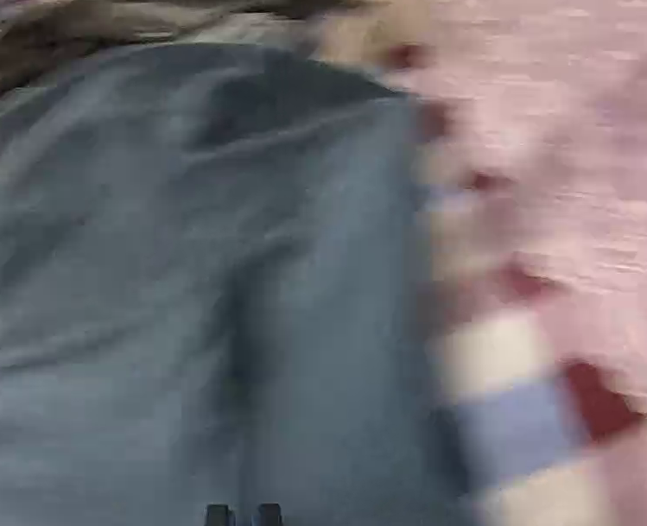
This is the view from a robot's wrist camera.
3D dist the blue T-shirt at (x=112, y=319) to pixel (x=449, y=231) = 12.4 cm
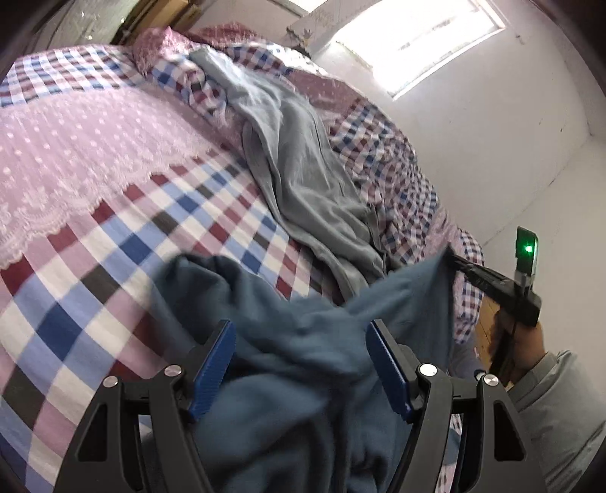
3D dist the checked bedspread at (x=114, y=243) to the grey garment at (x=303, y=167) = 37.9 cm
